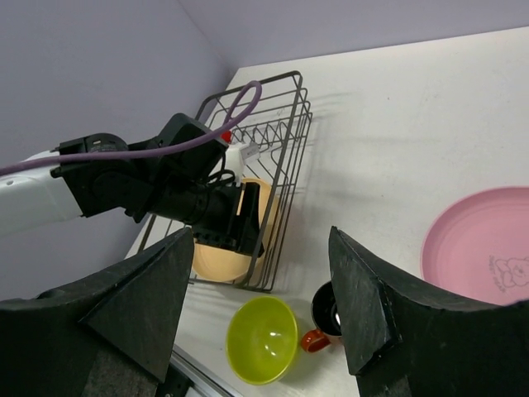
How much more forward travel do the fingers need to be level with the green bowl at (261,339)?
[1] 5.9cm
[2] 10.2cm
1
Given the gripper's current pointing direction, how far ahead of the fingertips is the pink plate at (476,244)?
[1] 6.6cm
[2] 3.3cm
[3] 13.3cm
3
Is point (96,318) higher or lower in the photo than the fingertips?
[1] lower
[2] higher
1
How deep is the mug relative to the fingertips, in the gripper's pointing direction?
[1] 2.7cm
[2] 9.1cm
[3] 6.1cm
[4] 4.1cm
4
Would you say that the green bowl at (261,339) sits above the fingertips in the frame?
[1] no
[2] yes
1
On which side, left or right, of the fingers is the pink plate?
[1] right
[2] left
1
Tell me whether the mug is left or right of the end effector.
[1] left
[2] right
2
